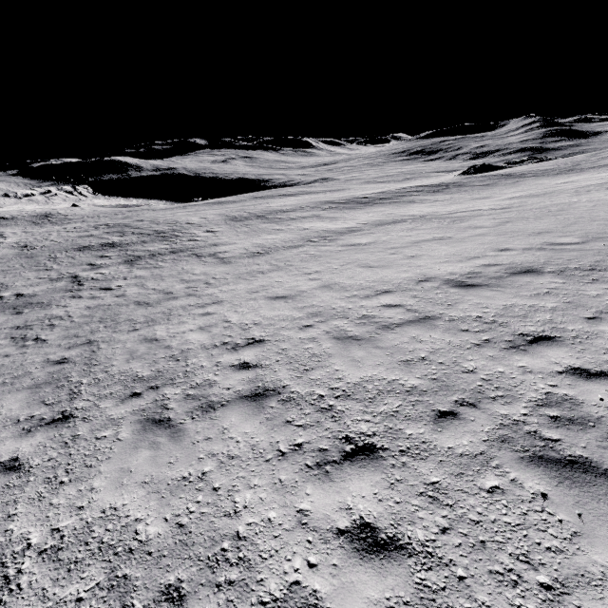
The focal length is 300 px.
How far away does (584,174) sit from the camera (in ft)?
105

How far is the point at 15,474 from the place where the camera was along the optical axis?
4789 mm

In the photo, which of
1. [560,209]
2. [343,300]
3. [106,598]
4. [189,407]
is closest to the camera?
[106,598]

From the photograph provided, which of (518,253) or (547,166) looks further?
(547,166)

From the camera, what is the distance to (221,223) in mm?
29859

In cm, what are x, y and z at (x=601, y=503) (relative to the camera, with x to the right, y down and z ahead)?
(290, 194, 296)

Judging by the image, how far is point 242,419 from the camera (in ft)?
16.4

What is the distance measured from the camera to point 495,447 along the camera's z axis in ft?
12.2

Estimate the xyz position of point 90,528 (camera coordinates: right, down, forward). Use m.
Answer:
(-2.59, 2.73, 3.69)

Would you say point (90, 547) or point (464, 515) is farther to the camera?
point (90, 547)

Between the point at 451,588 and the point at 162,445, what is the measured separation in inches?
162

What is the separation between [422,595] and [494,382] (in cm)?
320

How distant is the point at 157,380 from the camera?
6.68 m

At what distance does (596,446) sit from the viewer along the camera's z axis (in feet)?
11.5

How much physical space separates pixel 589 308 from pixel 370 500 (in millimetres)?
6256

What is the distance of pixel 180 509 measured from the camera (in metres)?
3.70

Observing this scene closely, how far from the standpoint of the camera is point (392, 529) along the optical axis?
307cm

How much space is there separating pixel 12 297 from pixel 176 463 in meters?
16.9

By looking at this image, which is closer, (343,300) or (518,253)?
(343,300)

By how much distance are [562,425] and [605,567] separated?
65.3 inches

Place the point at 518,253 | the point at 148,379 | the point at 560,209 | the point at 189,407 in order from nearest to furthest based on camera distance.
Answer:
the point at 189,407 → the point at 148,379 → the point at 518,253 → the point at 560,209

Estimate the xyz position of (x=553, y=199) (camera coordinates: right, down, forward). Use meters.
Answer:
(16.55, -6.97, 20.17)

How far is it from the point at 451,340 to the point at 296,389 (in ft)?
10.6
